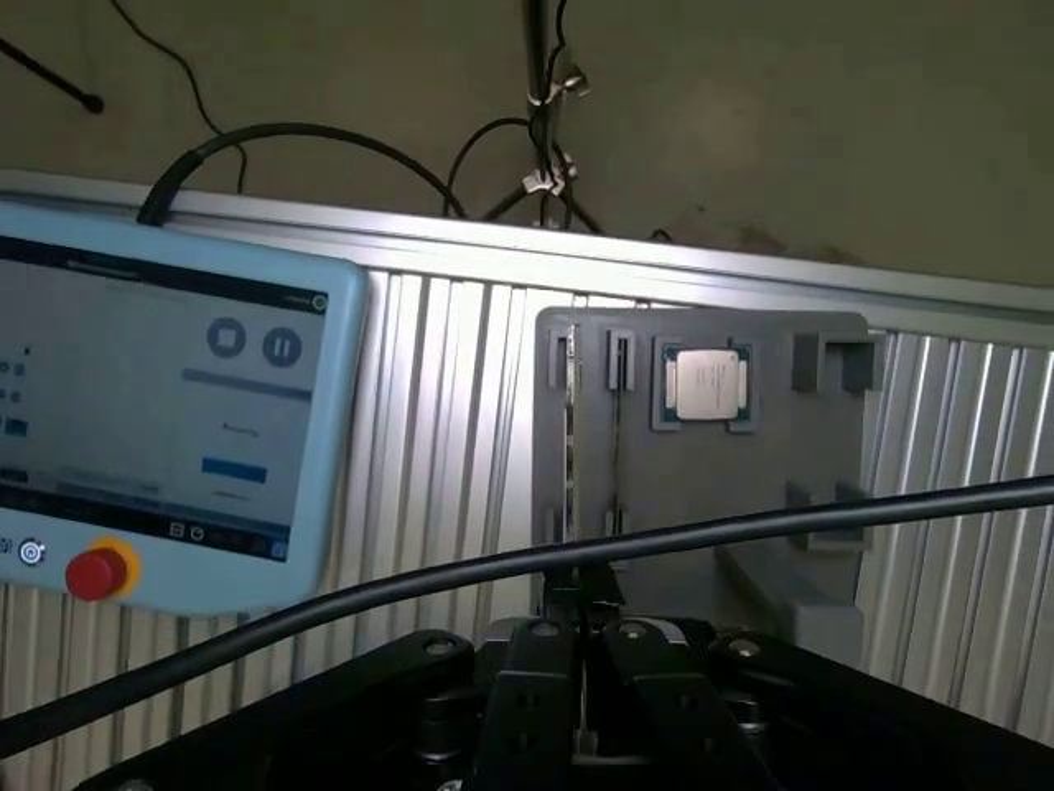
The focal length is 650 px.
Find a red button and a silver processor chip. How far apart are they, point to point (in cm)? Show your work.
Red button: pixel (96, 572), depth ≈ 37.0 cm
Silver processor chip: pixel (704, 378), depth ≈ 39.4 cm
Offset across the image ≈ 37.4 cm
Depth offset = 39.4 - 37.0 = 2.4 cm
Straight-line distance = √(offset across the image² + depth offset²) = √(37.4² + 2.4²) = 37.5 cm
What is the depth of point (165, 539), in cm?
38.8
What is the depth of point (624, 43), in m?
1.21
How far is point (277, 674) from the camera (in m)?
0.43
